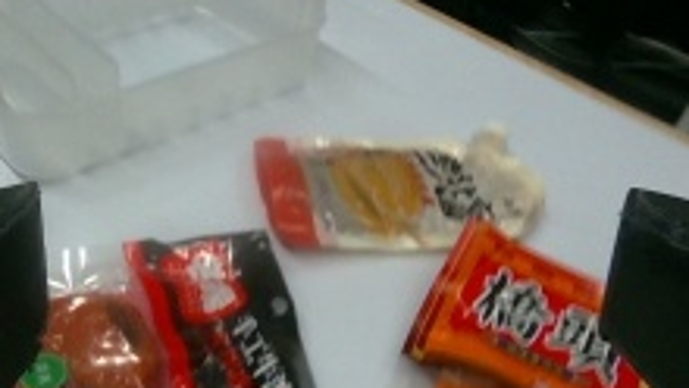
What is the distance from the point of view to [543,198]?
0.402 metres

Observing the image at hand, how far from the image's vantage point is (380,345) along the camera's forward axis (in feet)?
1.036

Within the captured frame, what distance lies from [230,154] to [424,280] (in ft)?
0.444

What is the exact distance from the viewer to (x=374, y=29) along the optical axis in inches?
22.34

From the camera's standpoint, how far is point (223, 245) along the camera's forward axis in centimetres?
31.9

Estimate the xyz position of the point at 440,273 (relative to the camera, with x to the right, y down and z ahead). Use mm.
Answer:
(44, 38, 331)

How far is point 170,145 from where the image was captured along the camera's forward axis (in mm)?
396

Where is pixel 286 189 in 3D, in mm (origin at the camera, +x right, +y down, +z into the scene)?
(-31, -3, 358)

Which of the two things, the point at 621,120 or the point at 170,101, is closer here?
the point at 170,101

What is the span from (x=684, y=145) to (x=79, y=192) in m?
0.413

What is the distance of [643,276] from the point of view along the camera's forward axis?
89 mm

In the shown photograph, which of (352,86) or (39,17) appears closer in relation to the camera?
(39,17)

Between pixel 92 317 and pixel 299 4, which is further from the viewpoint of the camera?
pixel 299 4

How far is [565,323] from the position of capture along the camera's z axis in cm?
32.7

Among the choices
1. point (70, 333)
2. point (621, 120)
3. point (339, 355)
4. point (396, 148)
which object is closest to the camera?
point (70, 333)

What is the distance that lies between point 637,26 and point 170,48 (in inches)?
78.79

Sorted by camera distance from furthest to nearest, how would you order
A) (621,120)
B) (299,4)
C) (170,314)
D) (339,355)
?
(621,120), (299,4), (339,355), (170,314)

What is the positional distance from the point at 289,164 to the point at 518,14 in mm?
1854

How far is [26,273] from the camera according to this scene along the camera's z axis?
80mm

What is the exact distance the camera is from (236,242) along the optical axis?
32.1 centimetres

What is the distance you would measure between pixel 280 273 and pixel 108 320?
84 millimetres

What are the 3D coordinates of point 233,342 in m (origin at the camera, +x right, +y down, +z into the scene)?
(-0.047, 0.062, 0.283)

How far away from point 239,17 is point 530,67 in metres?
0.235
